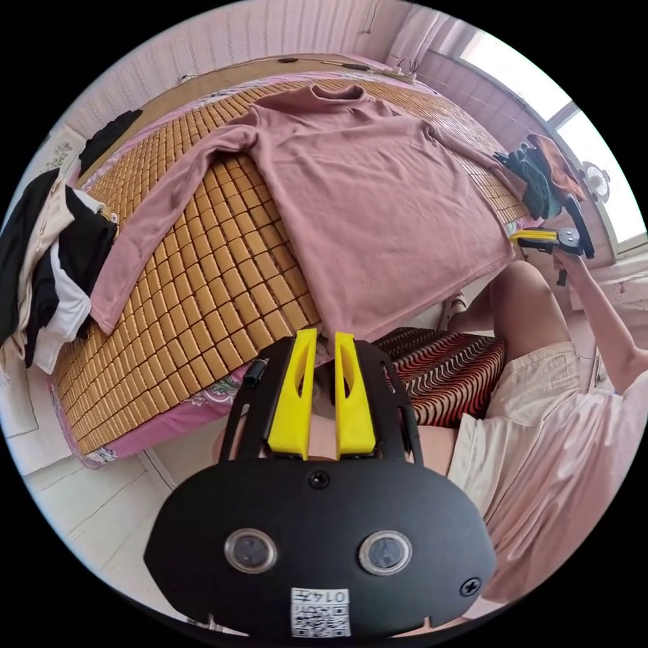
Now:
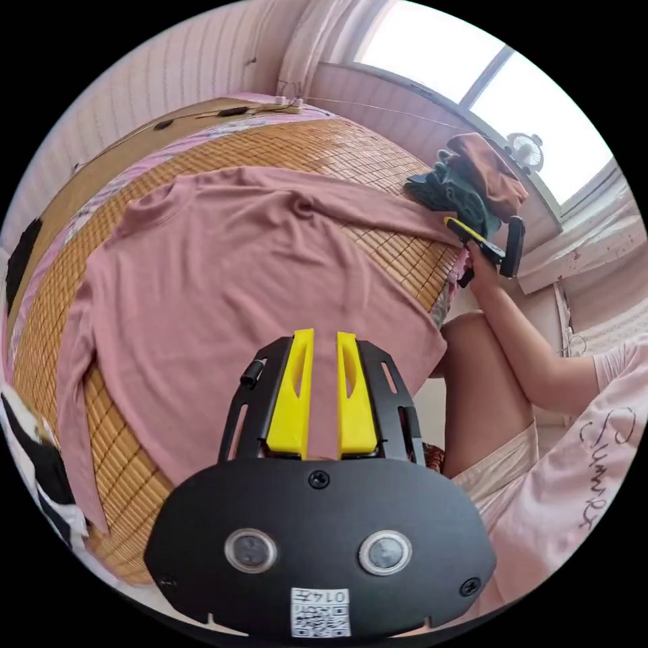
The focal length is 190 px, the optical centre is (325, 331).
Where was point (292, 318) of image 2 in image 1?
[423, 176]
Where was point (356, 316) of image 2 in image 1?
[461, 194]
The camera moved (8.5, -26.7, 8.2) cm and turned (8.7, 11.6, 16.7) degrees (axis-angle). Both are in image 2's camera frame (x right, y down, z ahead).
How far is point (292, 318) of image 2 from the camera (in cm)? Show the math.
Match in image 1: (423, 176)
Lens distortion: too large to triangulate
Depth ≈ 24.7 cm
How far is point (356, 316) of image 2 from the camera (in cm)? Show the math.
Match in image 1: (461, 194)
Lens distortion: too large to triangulate
Depth ≈ 26.8 cm
